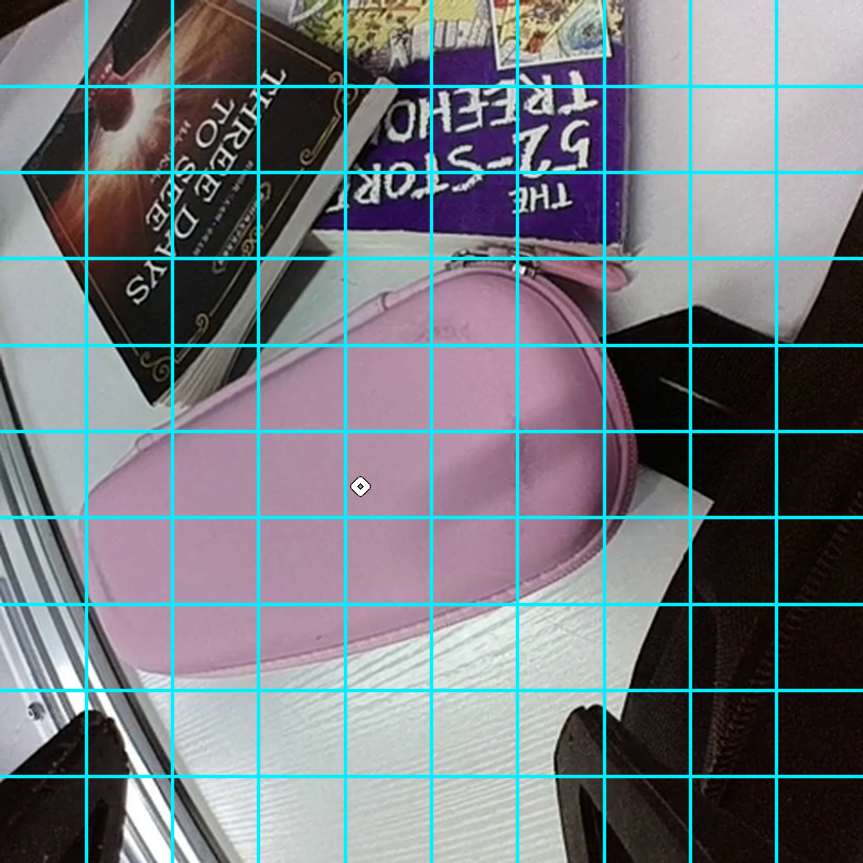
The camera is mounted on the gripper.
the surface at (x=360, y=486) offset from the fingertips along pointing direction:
9.1 cm
